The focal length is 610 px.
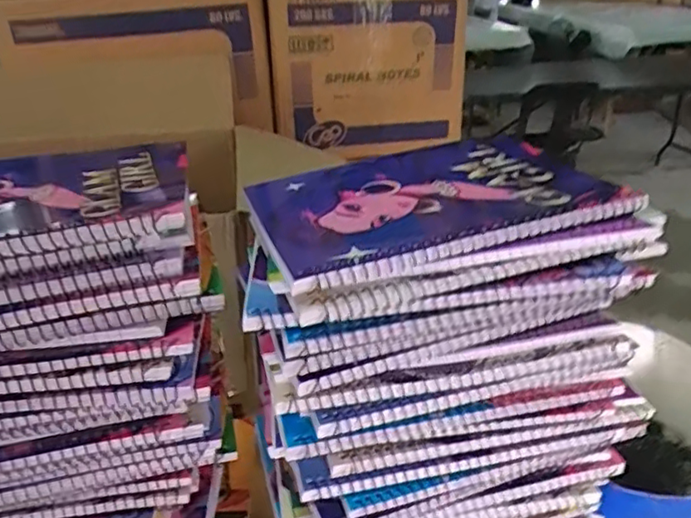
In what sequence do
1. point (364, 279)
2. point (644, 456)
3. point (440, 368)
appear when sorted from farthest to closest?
point (644, 456) → point (440, 368) → point (364, 279)

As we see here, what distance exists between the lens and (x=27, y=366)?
0.312m

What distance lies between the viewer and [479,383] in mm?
329

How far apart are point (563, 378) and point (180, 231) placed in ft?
0.741

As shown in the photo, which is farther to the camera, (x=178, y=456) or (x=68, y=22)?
(x=68, y=22)

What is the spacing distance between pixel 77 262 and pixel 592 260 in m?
0.266

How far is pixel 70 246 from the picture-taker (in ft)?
1.000

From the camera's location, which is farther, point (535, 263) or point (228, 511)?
point (228, 511)

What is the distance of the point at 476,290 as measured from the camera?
0.304m

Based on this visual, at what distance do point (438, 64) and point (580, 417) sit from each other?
0.964 metres

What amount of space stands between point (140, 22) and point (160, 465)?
85.0cm

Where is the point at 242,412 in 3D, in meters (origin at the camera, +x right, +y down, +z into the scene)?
(-0.092, 0.138, 0.551)

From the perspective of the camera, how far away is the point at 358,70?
1.171 m

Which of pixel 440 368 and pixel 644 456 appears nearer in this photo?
pixel 440 368

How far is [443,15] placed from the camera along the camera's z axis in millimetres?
1150

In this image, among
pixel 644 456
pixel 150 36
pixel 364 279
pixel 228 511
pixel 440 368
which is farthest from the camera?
pixel 150 36

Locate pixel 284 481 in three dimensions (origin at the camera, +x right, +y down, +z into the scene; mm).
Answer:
(-40, 145, 400)

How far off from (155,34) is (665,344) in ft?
2.983

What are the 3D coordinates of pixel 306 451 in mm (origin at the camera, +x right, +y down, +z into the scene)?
(-20, 99, 316)

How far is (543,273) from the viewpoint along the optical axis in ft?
1.016

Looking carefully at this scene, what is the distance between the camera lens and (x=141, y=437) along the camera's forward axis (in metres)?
0.343

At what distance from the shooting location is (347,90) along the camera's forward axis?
3.865 ft

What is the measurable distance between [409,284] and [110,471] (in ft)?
0.712
